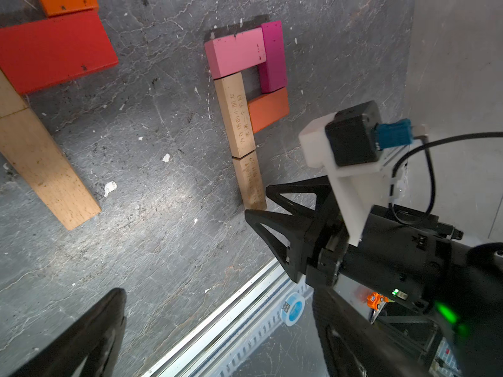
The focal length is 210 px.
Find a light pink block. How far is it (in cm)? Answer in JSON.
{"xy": [235, 53], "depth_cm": 19.5}
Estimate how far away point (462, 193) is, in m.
0.525
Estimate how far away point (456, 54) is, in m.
0.443
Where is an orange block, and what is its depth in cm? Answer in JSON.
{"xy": [269, 107], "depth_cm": 23.4}
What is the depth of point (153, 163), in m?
0.188
